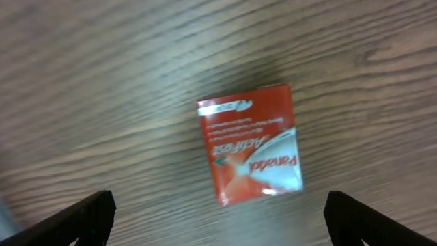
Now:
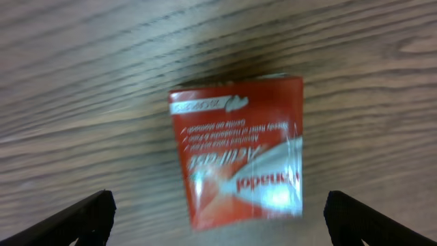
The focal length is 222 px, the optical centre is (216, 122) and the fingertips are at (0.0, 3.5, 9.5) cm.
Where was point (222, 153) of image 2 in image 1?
[237, 142]
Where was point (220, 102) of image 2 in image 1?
[232, 105]
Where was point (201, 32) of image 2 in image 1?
[216, 59]
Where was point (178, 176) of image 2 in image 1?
[205, 168]
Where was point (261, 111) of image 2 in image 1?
[262, 110]
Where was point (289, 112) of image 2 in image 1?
[283, 110]
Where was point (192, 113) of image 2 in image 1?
[214, 114]
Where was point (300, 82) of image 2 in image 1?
[287, 87]
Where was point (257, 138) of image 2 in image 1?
[261, 130]
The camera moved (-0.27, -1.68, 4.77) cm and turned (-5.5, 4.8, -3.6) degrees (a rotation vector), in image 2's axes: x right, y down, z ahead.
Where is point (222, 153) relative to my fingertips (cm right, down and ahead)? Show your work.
Same point in image 1: (237, 142)
Lens distortion: small
Corrected for the turn = (237, 142) rotated by (5.5, -4.8, 3.6) degrees = (218, 121)
Shift in y = 121 - 153 = -32 px
Pixels from centre = 121 - 122 = -1 px
Depth = (focal length * move down - pixels from centre * move ahead) / shift = (222 * (-1.68) - (-1) * 4.77) / (-32) = (-372.96 - (-4.77)) / (-32) = -368.19 / (-32) = 11.5 cm
Right of the camera = (x - centre x) * depth / focal length = (222 - 216) * 11.5 / 222 = 0.3 cm
Down from the camera = (y - centre y) * depth / focal length = (153 - 122) * 11.5 / 222 = 1.6 cm
Offset = (right, down, depth) - fingertips = (0.3, 1.6, 11.5) - (0.0, 3.5, 9.5) = (0.3, -1.9, 2.0) cm
Would closing now pinch that exact spot? no
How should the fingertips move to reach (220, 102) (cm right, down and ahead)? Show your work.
Same point in image 1: (232, 105)
Lens distortion: small
Corrected for the turn = (232, 105) rotated by (5.5, -4.8, 3.6) degrees = (215, 84)
Shift in y = 84 - 102 = -18 px
Pixels from centre = 84 - 122 = -38 px
Depth = (focal length * move down - pixels from centre * move ahead) / shift = (222 * (-1.68) - (-38) * 4.77) / (-18) = (-372.96 - (-181.26)) / (-18) = -191.7 / (-18) = 10.6 cm
Right of the camera = (x - centre x) * depth / focal length = (220 - 216) * 10.6 / 222 = 0.2 cm
Down from the camera = (y - centre y) * depth / focal length = (102 - 122) * 10.6 / 222 = -1.0 cm
Offset = (right, down, depth) - fingertips = (0.2, -1.0, 10.6) - (0.0, 3.5, 9.5) = (0.2, -4.5, 1.1) cm
Would closing now pinch that exact spot? no
